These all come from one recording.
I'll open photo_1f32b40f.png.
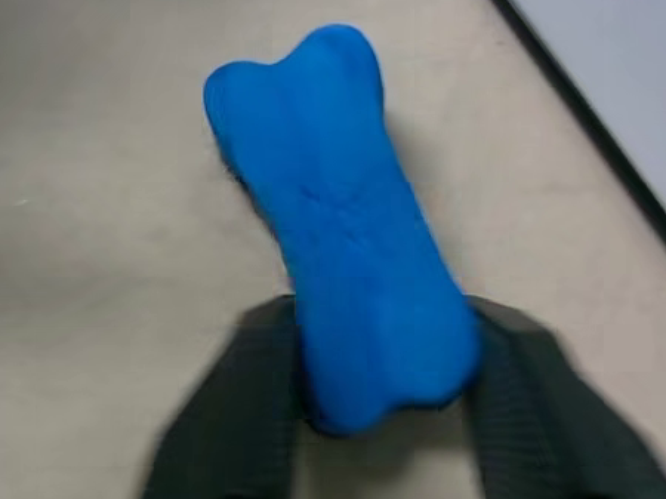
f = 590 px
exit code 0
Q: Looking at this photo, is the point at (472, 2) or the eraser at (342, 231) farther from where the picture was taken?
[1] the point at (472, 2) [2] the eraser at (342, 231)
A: 1
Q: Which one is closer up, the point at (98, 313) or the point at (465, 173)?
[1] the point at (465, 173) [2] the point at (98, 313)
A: 2
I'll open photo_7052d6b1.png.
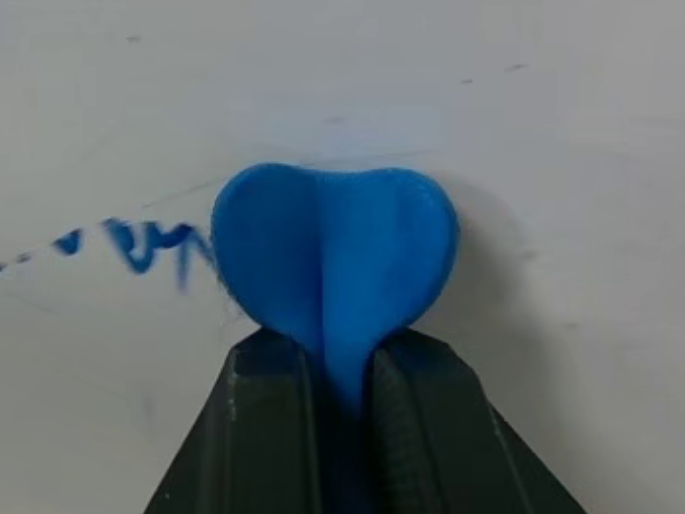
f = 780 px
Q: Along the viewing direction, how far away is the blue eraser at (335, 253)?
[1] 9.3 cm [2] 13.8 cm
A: 1
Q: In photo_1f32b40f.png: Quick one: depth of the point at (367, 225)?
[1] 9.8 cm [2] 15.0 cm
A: 1
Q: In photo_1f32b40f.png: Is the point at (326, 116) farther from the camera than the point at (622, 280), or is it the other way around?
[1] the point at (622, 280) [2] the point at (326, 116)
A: 1
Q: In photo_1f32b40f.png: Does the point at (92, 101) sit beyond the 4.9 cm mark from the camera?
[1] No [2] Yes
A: 2
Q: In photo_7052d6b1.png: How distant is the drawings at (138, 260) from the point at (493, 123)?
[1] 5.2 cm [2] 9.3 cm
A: 1
